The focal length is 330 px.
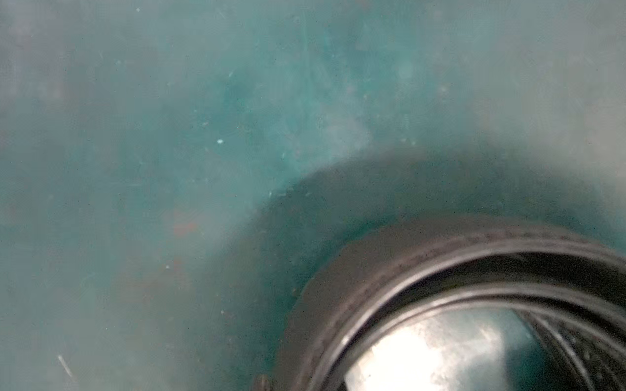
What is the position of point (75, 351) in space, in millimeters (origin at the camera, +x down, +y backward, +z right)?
(48, -98, -77)

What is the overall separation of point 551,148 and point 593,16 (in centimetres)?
4.2

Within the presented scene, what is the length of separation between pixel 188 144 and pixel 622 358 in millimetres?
129

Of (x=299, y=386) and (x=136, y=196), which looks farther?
(x=136, y=196)

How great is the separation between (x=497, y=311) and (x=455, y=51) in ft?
0.254

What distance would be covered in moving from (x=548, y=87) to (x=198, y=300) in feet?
0.423

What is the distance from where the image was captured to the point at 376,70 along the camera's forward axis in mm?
111

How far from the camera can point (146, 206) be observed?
0.102 metres

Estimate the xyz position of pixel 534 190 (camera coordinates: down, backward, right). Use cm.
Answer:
(-0.1, -11.3, 7.0)

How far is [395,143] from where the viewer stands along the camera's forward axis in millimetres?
110

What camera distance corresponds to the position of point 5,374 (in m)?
0.096

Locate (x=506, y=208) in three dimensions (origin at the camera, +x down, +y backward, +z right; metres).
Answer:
(0.004, -0.112, 0.061)

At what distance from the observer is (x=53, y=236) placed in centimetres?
9.9

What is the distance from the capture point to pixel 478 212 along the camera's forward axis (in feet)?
0.362

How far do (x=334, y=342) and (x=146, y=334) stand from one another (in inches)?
2.63

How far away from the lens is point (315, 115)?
10.8cm

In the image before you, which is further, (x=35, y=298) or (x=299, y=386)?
(x=35, y=298)

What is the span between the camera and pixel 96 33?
104mm

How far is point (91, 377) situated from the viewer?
0.322 feet

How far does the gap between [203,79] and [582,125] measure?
12.1 centimetres

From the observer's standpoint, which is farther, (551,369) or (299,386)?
(551,369)
